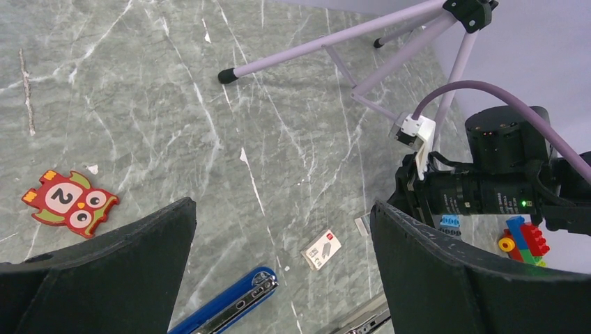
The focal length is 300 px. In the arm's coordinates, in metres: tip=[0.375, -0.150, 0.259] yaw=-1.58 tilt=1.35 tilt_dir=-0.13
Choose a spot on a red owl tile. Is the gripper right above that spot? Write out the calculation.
Red owl tile: pixel (74, 204)
Where the gripper would land: (189, 261)
Error right in the image ~ -0.121 m
Error up in the image ~ 0.042 m
Image right, in the arm's axes = (cos(yaw), sin(yaw)) = (cos(-1.58), sin(-1.58)) = (-0.009, -1.000)
Image up, in the arm's axes = (-sin(yaw), cos(yaw)) = (1.000, -0.009)
Move = error right * image right + error up * image up = -0.121 * (-0.009, -1.000) + 0.042 * (1.000, -0.009) = (0.043, 0.121) m
Goal = tip + move = (0.375, -0.150) + (0.043, 0.121) = (0.418, -0.029) m
Length of the move = sqrt(0.043**2 + 0.121**2) = 0.128 m
Lined up (within 0.02 m)? 0.128 >= 0.02, so no
